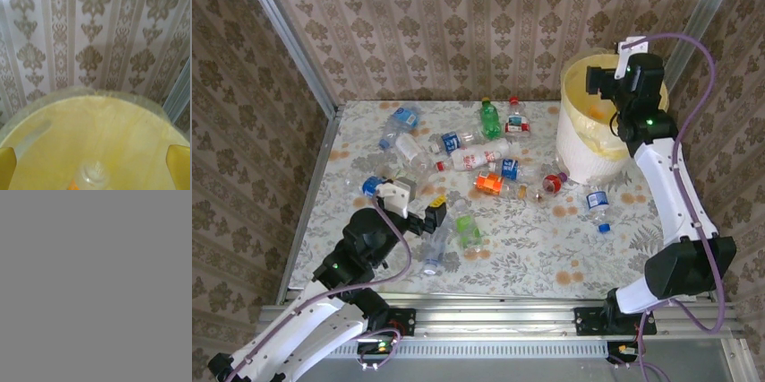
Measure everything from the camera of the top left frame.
Q: Work out how far left or right the liner at pixel (x=120, y=131) is from the claw.
A: Right by 0.059 meters
Q: Determine if the end effector, advanced 0.09 meters along its pointing direction, would still be short of the liner at pixel (x=120, y=131). Write 1 for yes and 0 for no.
A: 1
